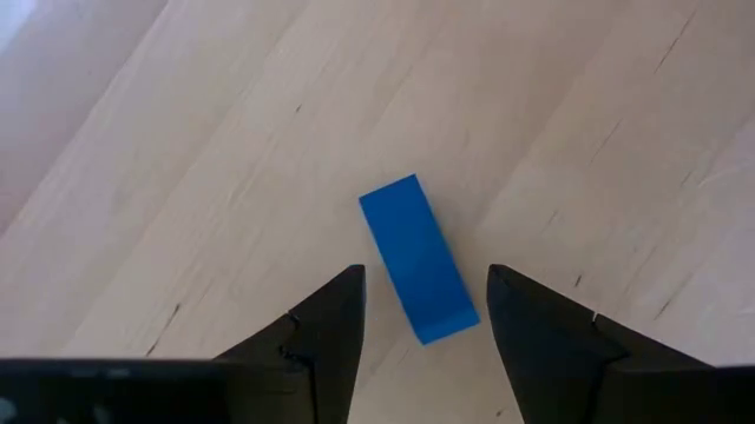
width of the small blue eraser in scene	1.9 cm
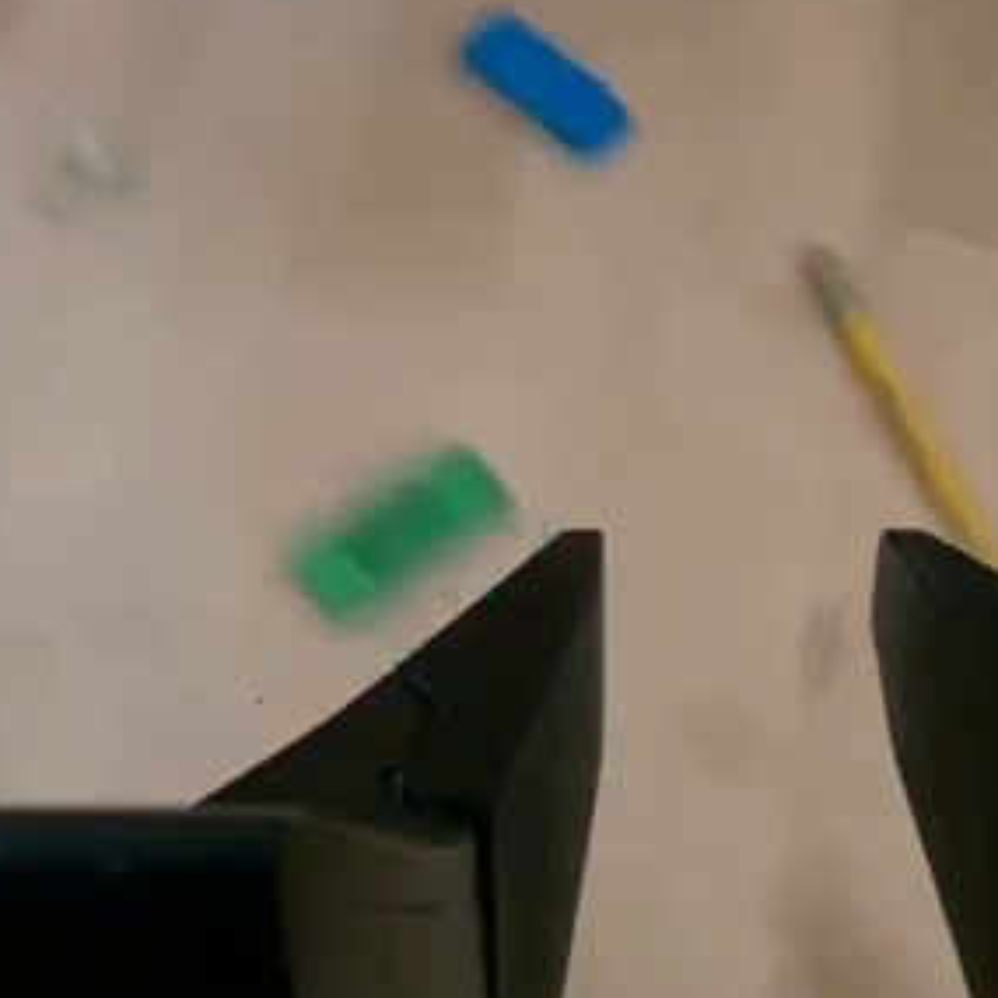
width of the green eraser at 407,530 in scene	2.2 cm
